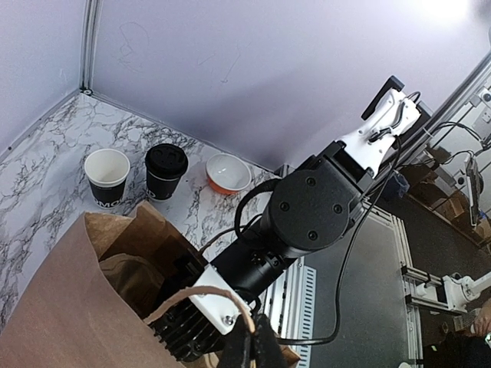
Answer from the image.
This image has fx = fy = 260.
* **the black lid at [166, 160] real width (mm):** 85
* **the black lid at [166, 160] distance to camera (mm):** 486
* **true distance the cup at [106, 166] to the black lid at [166, 160] (mm):** 130
